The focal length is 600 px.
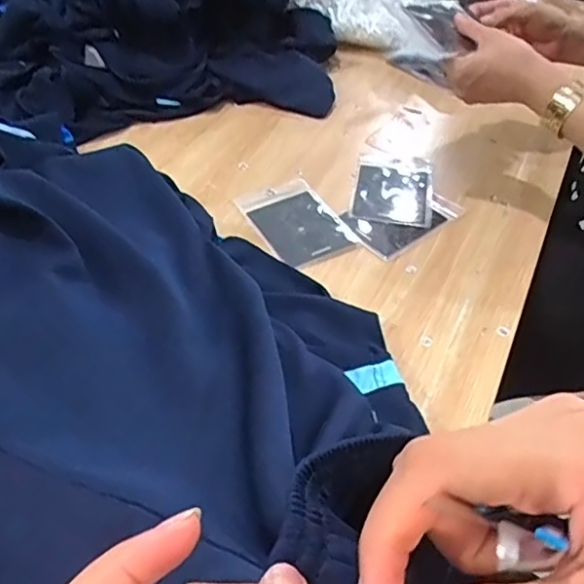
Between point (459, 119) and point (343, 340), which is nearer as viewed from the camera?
point (343, 340)

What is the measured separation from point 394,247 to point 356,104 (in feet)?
0.925

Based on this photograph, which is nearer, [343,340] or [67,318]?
[67,318]

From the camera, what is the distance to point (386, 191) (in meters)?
0.684

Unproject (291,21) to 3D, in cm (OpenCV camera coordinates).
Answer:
(-0.1, -38.8, 86.2)

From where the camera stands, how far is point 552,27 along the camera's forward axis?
0.686 meters

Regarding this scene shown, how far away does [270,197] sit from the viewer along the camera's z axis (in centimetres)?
68.3

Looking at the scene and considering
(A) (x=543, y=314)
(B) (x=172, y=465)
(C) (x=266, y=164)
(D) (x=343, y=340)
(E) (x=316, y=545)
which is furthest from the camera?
(C) (x=266, y=164)

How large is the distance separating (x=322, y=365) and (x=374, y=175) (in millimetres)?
354

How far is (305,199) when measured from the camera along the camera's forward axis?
0.676 m

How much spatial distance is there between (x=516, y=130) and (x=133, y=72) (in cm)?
50.0

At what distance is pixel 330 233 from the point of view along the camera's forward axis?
63.7 centimetres

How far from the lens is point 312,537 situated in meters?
0.177

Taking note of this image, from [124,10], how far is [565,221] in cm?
58.7

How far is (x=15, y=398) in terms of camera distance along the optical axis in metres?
0.293

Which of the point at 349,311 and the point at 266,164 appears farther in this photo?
the point at 266,164

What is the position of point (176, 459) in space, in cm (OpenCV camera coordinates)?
(-5.6, 8.2, 29.3)

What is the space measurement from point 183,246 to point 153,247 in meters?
0.030

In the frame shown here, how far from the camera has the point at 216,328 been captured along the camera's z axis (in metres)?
0.401

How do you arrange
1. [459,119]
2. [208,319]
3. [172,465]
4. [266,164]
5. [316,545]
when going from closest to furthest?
[316,545], [172,465], [208,319], [266,164], [459,119]

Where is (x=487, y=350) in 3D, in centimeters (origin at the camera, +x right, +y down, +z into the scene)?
(17.5, 5.3, 53.9)

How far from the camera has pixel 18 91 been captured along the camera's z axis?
718 millimetres

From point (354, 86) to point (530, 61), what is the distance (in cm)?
30.5
